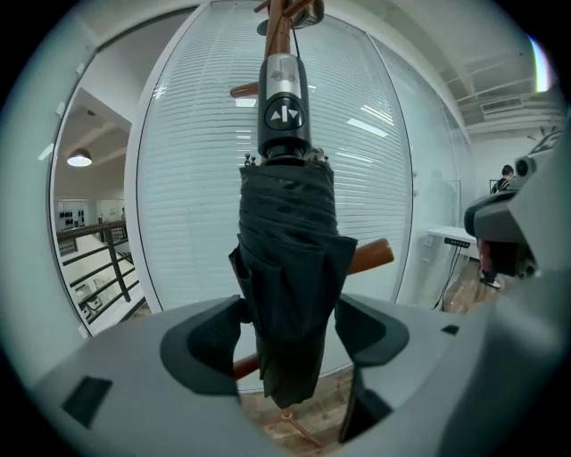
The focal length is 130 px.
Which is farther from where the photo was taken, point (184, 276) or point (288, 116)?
point (184, 276)

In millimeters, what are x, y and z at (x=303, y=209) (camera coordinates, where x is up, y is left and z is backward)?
(10, -9, -69)

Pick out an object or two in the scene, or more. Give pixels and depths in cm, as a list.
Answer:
- umbrella (286, 269): 6.9 cm

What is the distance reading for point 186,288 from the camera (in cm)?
33.5

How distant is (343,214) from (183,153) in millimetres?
514

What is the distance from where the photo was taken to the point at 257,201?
0.073 metres

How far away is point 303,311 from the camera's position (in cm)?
7.3

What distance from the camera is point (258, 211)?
73 millimetres

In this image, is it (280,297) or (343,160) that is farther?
(343,160)

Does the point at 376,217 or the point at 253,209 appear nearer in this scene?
the point at 253,209

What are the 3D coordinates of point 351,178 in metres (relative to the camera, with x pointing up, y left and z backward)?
(0.170, -0.221, -0.412)

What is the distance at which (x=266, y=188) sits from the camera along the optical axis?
2.80 inches

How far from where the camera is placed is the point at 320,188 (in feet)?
0.231

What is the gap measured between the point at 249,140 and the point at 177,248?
36.3 centimetres

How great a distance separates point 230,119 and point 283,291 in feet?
1.459

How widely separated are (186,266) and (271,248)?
1.292ft

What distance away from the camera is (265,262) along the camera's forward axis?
0.231 feet

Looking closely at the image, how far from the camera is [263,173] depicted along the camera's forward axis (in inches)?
2.86
